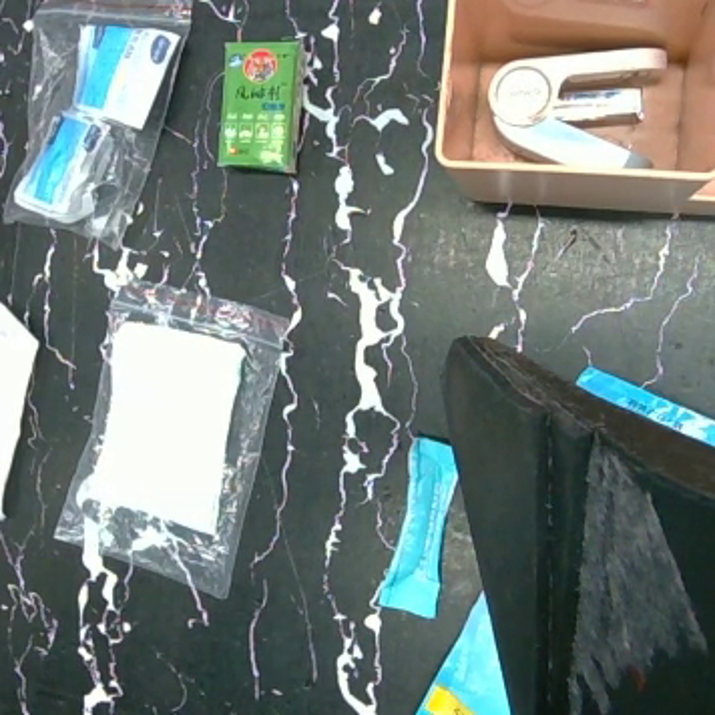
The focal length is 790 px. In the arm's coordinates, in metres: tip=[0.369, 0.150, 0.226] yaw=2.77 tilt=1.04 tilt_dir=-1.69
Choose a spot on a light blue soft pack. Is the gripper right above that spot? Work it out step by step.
Light blue soft pack: pixel (410, 589)
Spot straight below the gripper: (413, 345)
Gap right in the image ≈ -0.003 m
Gap up in the image ≈ -0.104 m
Image right, in the arm's axes = (cos(yaw), sin(yaw)) = (cos(2.77), sin(2.77)) = (-0.932, 0.363)
Image up, in the arm's axes = (-sin(yaw), cos(yaw)) = (-0.363, -0.932)
Move = gap right × image right + gap up × image up = -0.003 × (-0.932, 0.363) + (-0.104) × (-0.363, -0.932) = (0.041, 0.096) m
Target = tip + move = (0.369, 0.150) + (0.041, 0.096) = (0.410, 0.246) m
Length of the move = √(0.041² + 0.096²) = 0.104 m
Lined up (within 0.02 m)? 0.104 ≥ 0.02, so no
